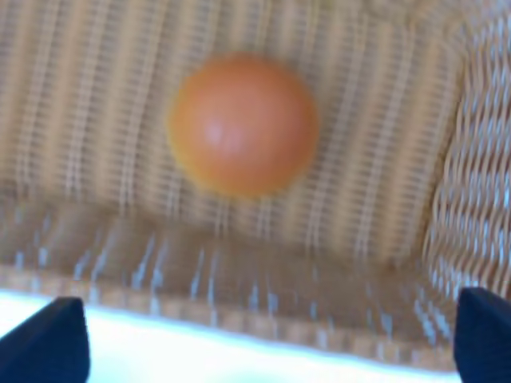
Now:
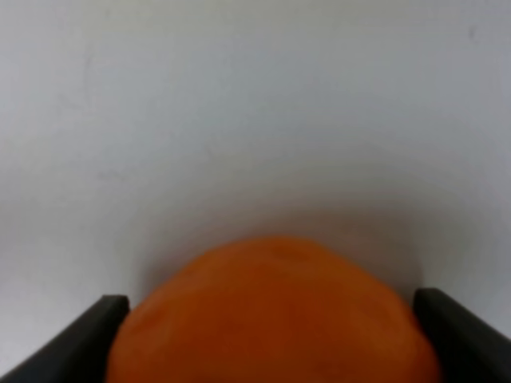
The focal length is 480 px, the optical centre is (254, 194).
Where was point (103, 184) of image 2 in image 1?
out of view
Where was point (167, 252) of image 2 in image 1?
out of view
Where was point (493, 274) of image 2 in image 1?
out of view
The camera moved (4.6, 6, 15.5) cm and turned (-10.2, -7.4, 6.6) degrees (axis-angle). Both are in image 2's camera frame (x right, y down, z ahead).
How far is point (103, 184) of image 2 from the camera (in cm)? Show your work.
Same point in image 1: out of view, so can't triangulate
Estimated depth ≈ 12.4 cm
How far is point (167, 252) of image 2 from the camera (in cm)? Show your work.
Same point in image 1: out of view, so can't triangulate
Estimated depth ≈ 12.7 cm
